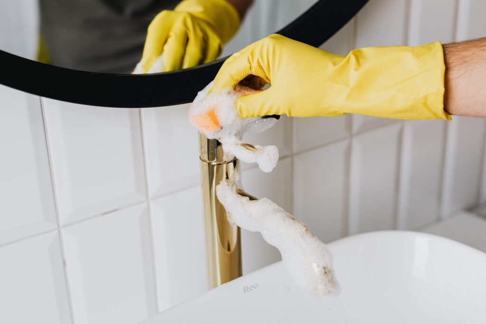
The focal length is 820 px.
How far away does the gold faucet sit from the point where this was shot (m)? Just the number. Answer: 0.966
